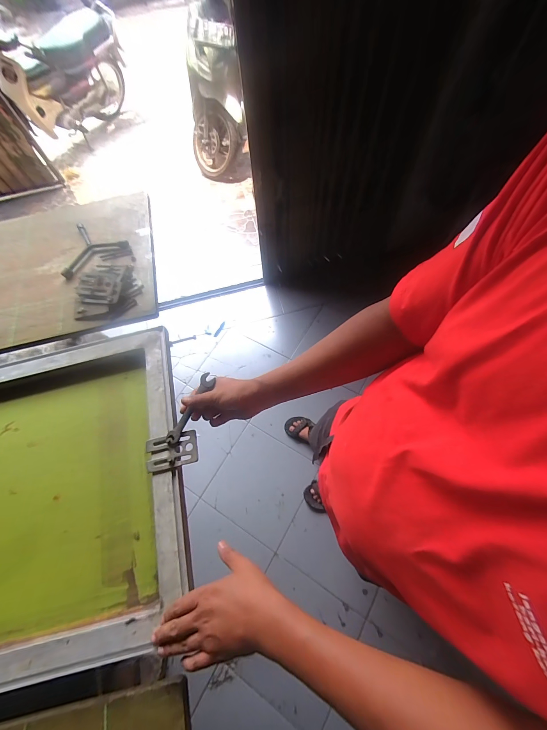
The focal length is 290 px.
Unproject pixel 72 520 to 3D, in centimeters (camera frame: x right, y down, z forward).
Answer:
(-31.1, 24.0, 44.3)

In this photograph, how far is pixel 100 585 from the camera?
40.8 centimetres

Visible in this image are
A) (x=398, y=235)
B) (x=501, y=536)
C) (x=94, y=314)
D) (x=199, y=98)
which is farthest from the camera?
(x=199, y=98)

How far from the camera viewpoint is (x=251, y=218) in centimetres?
203.8

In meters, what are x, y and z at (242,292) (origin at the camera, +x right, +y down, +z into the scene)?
(-0.185, -0.436, 1.735)

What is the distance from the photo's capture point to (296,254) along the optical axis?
67.99 inches

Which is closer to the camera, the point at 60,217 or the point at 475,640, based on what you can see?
the point at 475,640

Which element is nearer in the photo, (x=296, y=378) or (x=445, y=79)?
(x=296, y=378)

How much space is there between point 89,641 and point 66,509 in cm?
17.7

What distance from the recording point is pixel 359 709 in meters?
0.253

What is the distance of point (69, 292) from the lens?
0.625 meters

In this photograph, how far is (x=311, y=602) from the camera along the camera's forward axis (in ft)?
3.691

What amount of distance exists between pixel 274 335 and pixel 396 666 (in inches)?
58.37

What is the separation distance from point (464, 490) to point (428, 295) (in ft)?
0.647

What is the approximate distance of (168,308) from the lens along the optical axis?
171.2cm

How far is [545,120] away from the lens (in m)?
1.221

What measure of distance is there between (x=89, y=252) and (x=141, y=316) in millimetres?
234

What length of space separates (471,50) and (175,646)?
1.685 metres

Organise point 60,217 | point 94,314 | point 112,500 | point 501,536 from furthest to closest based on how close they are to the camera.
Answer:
point 60,217, point 94,314, point 112,500, point 501,536

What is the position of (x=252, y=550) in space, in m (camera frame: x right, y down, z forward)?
(-0.089, 0.787, 1.216)

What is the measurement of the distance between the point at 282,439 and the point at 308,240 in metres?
1.129

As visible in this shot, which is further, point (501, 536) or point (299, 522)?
point (299, 522)

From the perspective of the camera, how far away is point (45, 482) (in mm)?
470
